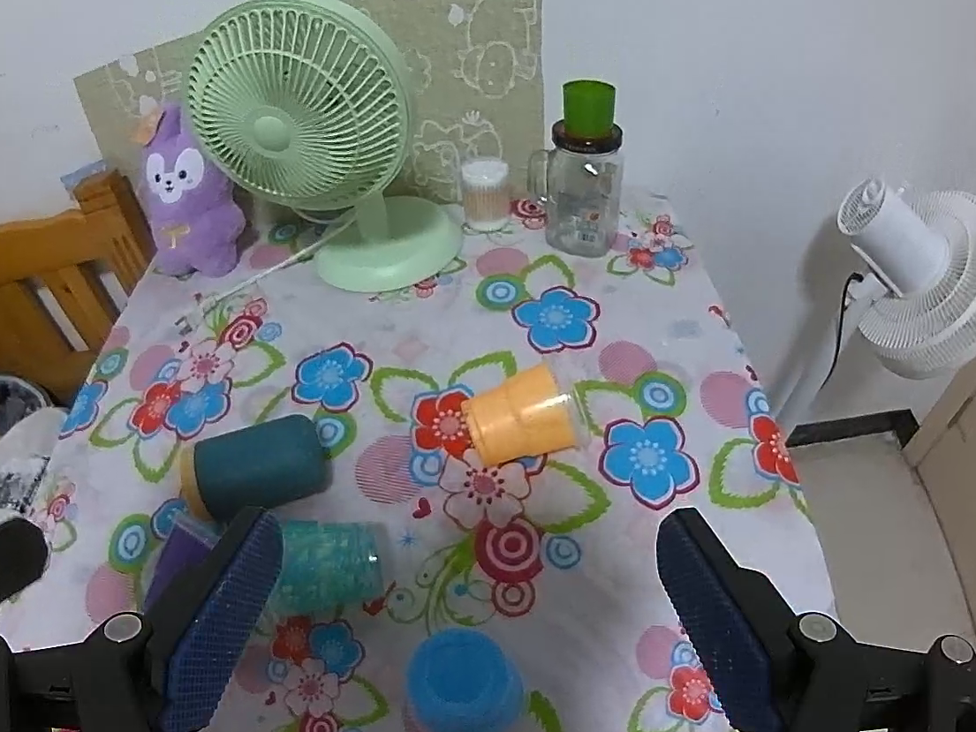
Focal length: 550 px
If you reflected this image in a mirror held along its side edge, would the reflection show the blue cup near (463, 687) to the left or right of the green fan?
Left
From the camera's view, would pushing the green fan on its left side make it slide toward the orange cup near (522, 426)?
Yes
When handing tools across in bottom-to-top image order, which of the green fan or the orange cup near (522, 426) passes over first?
The orange cup
